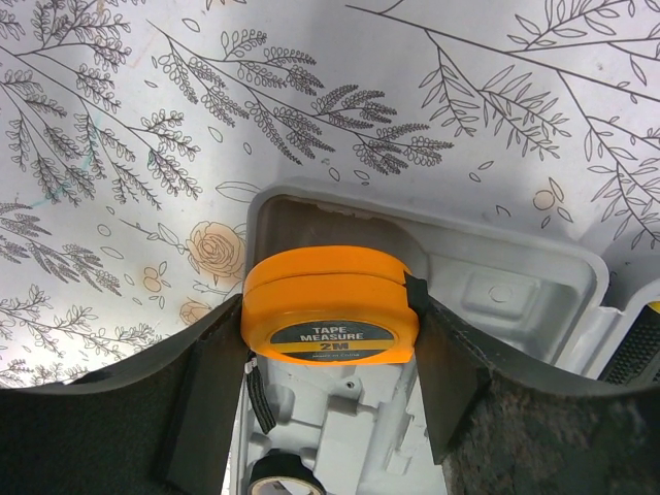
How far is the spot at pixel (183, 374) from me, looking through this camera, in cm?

I'd say 8 centimetres.

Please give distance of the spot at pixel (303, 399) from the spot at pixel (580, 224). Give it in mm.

It's about 139 millimetres.

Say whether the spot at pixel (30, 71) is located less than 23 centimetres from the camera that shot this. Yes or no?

Yes.

